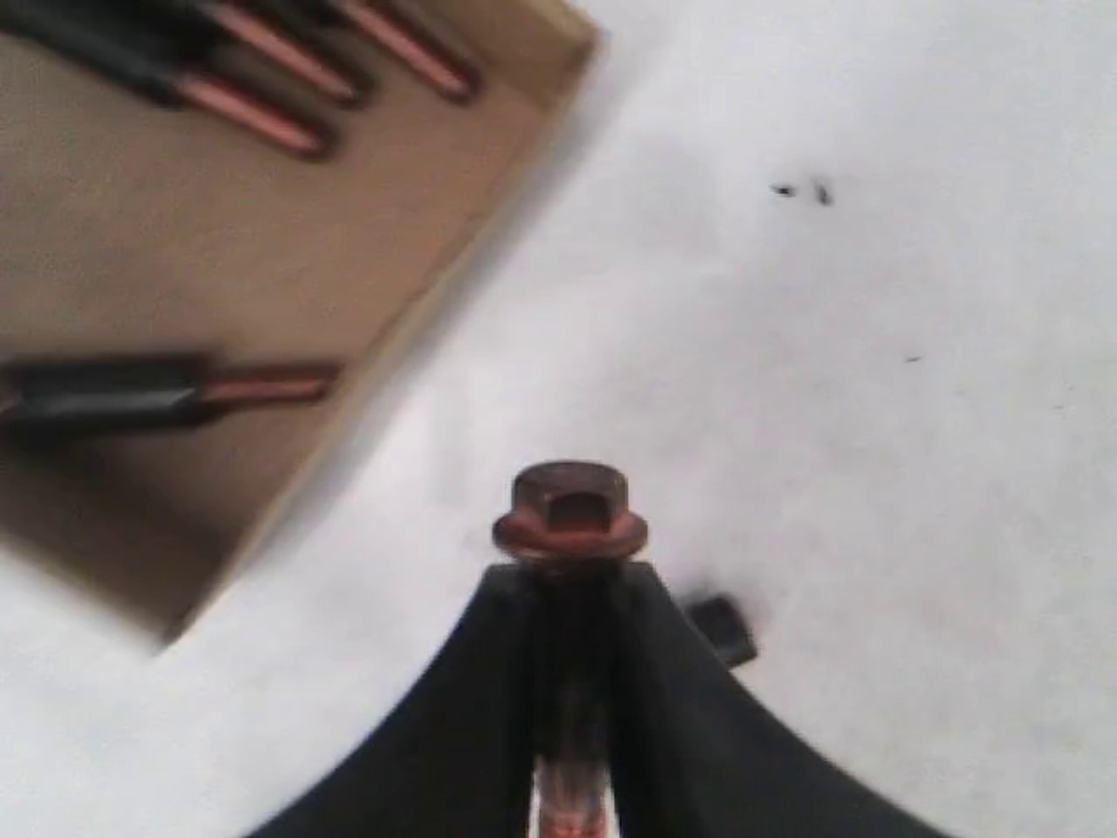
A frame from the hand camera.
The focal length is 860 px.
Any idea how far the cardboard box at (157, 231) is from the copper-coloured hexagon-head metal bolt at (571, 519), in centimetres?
17.2
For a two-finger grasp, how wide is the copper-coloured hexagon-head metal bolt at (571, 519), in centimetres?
1.6
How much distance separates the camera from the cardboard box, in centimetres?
22.6
